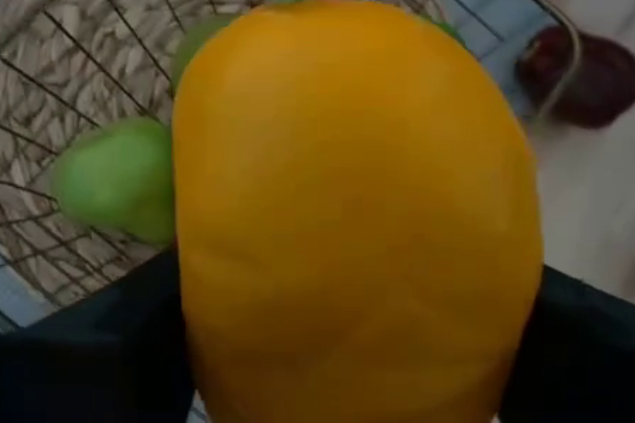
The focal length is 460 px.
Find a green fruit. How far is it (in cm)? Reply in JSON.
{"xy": [112, 187], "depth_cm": 25.2}
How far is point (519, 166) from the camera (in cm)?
7.0
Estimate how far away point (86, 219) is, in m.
0.26
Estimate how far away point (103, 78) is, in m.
0.33
